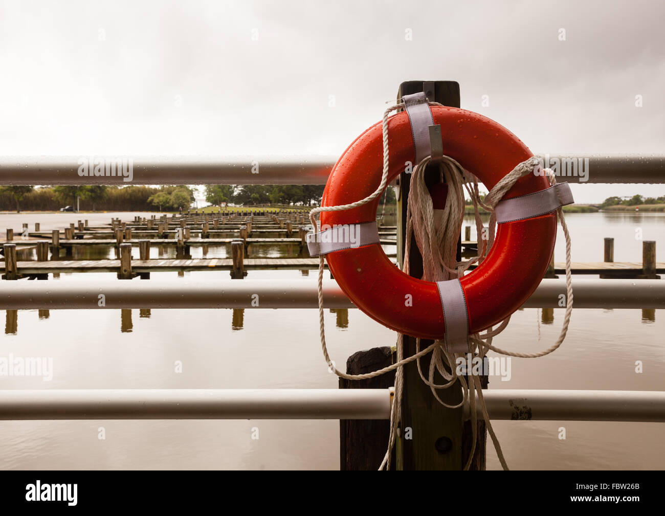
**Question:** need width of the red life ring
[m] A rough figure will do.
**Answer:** 0.6 meters

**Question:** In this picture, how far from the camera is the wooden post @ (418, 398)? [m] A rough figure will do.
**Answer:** 1.7 meters

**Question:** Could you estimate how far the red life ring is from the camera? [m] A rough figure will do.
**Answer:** 1.6 meters

